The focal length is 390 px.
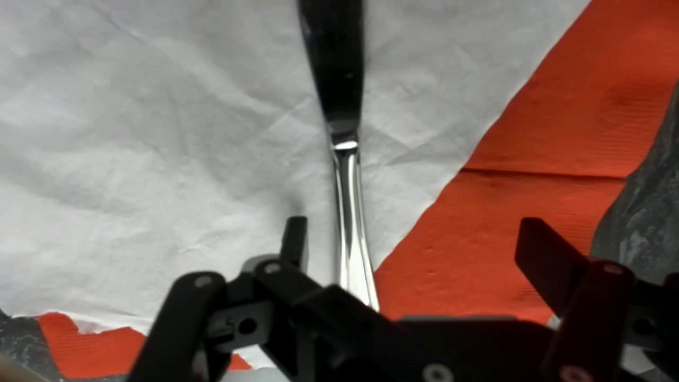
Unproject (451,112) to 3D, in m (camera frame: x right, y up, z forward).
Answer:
(0.041, 0.029, 0.144)

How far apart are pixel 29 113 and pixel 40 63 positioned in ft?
0.058

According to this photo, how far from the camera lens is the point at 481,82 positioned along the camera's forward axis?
0.140 metres

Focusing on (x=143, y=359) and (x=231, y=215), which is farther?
(x=231, y=215)

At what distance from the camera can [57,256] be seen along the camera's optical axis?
154 millimetres

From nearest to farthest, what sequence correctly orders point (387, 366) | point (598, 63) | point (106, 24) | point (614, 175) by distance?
point (387, 366), point (106, 24), point (598, 63), point (614, 175)

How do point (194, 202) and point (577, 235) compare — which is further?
point (577, 235)

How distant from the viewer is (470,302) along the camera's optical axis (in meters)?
0.201

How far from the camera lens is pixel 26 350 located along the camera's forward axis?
0.180 meters

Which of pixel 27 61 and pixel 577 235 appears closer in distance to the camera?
pixel 27 61

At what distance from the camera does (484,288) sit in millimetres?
197

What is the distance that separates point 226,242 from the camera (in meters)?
0.161

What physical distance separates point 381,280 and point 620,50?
0.431ft

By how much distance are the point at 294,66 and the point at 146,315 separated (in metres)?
0.129

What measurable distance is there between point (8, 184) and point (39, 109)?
3.4 centimetres

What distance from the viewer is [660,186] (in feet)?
0.569

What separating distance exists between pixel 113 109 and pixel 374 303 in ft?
0.435

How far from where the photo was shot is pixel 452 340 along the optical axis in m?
0.089

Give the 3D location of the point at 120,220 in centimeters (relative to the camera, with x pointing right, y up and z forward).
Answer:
(-8.5, -1.1, 14.9)

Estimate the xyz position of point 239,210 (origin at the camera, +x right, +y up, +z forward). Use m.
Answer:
(-0.041, -0.007, 0.154)

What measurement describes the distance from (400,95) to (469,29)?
3.0 centimetres

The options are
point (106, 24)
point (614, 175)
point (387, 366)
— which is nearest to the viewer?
point (387, 366)

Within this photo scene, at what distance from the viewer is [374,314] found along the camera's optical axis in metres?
0.089
